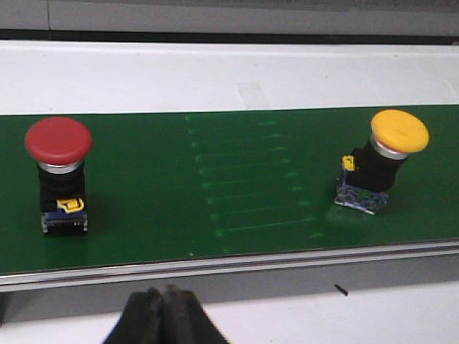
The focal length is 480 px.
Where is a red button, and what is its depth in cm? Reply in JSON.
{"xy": [57, 140], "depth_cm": 28.6}
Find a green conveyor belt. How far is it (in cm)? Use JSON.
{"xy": [192, 185], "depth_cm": 37.3}
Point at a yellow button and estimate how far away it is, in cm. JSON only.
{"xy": [399, 129], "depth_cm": 33.2}
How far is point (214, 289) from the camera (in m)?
0.401
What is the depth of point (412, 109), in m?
0.458
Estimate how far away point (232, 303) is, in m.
0.395
